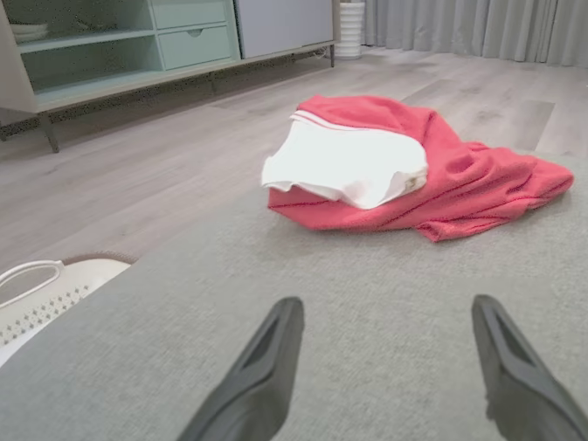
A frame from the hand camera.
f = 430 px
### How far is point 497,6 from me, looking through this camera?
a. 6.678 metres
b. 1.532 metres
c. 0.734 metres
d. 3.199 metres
d

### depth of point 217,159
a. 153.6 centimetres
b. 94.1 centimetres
a

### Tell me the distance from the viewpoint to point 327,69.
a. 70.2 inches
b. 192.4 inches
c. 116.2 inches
c

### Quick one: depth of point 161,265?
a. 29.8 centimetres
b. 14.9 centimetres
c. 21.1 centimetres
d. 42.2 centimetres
a

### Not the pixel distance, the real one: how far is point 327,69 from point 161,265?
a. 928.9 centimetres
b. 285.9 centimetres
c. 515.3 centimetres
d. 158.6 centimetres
b

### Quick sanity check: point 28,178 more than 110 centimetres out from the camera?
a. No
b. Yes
b

